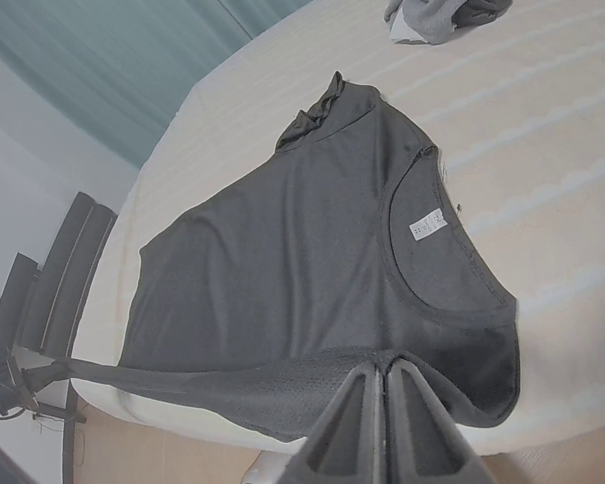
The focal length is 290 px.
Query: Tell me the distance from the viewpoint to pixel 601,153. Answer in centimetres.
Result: 15 centimetres.
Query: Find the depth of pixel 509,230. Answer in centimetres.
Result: 19 centimetres.
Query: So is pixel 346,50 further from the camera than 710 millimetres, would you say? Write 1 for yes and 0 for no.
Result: 0
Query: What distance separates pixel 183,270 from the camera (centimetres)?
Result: 48 centimetres.
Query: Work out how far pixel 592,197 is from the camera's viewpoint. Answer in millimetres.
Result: 145 millimetres.
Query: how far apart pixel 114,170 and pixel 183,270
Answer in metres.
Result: 2.57 metres.
